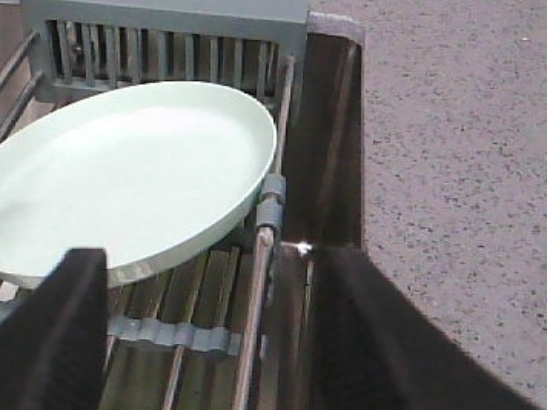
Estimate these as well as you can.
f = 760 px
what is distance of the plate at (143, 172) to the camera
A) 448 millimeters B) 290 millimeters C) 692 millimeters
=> A
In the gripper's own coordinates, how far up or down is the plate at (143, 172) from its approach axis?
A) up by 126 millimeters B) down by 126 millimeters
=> B
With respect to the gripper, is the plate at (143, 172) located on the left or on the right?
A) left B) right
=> A
